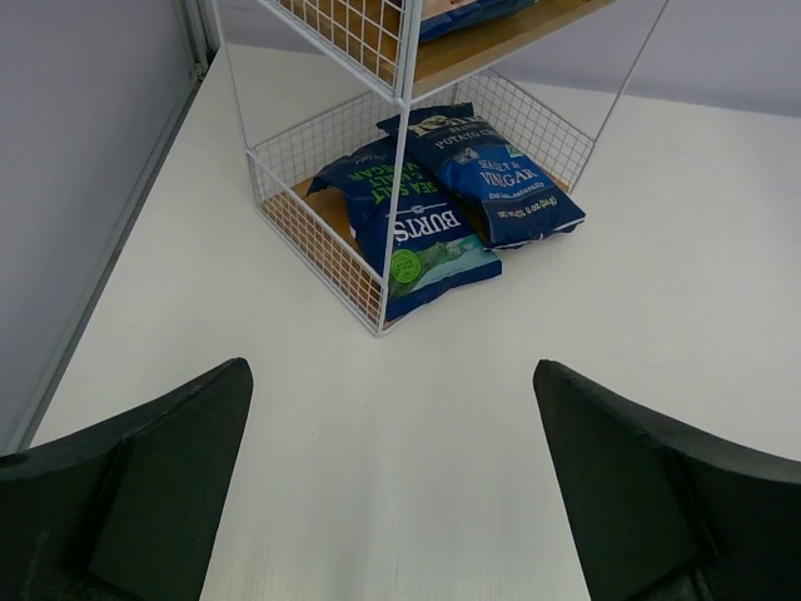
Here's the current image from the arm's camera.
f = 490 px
<question>How far left or right of the fingertips is the bag at <496, 180>?
A. right: 9.4 centimeters
B. left: 9.4 centimeters</question>
<answer>A</answer>
<question>How far is the bag at <496, 180> from where the picture was taken?
A. 76.5 centimeters
B. 31.6 centimeters
C. 49.1 centimeters</question>
<answer>C</answer>
